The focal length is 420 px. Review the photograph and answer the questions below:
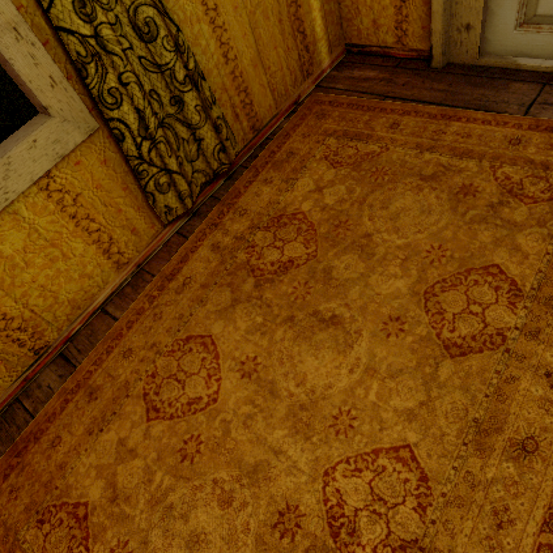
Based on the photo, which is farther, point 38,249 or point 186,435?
point 38,249

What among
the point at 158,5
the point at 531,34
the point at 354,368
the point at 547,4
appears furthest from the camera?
the point at 531,34

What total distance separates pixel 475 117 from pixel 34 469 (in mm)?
2252

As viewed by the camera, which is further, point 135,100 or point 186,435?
point 135,100

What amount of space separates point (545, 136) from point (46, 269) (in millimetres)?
2029

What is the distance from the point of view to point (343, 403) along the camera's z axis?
128cm

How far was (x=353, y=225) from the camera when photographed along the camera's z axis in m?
1.70

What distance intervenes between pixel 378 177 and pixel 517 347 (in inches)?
35.8

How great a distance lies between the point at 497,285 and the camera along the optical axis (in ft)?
4.49

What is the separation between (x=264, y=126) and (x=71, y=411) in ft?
5.28

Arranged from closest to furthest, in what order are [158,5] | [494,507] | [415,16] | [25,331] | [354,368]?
[494,507] → [354,368] → [158,5] → [25,331] → [415,16]

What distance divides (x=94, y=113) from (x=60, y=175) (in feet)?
0.84

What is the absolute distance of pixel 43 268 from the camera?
62.6 inches

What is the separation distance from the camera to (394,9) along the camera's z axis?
215cm

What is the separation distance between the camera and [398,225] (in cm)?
163

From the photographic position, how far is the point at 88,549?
1.24 m

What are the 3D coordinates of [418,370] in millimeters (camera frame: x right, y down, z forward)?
(441, 292, 1276)

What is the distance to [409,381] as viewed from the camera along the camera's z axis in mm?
1265

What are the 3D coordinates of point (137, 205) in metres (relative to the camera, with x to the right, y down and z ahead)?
(-0.59, -0.30, 1.81)

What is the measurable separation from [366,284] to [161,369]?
820mm

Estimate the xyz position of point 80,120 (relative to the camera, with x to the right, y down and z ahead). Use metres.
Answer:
(-0.68, -0.54, 1.49)

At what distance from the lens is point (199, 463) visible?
4.27 feet

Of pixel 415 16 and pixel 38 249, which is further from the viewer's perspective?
pixel 415 16
